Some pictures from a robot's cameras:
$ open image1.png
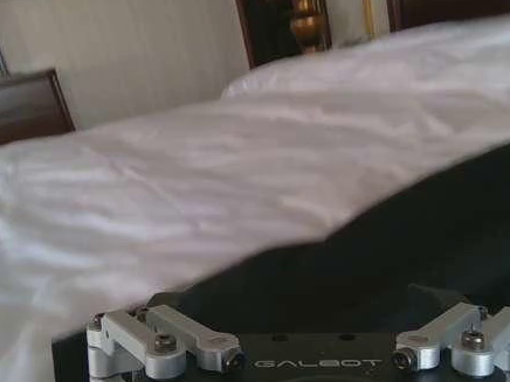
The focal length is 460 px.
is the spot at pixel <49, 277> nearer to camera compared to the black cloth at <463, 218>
no
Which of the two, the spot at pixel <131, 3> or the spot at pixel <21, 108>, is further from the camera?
spot at pixel <131, 3>
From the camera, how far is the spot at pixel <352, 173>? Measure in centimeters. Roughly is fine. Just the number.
61
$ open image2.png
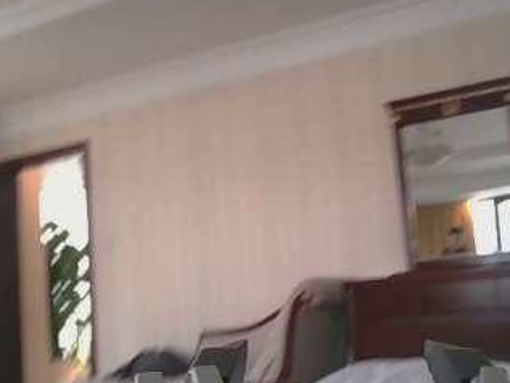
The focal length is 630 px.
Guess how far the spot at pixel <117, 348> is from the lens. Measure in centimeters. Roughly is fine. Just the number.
449
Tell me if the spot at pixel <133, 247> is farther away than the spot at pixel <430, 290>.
yes
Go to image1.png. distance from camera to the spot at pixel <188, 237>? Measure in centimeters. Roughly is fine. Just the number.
49
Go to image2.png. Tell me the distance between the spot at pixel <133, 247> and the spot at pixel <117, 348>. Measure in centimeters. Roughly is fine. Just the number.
72
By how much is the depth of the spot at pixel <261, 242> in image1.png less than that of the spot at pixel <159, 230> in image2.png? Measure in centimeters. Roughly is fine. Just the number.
400
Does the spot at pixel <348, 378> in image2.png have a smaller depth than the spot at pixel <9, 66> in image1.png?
yes
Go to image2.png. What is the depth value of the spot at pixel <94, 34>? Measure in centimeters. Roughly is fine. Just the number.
393
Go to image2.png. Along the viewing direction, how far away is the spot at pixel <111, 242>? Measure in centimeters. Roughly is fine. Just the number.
463
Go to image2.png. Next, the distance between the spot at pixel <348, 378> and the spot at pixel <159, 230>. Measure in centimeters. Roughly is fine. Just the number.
321
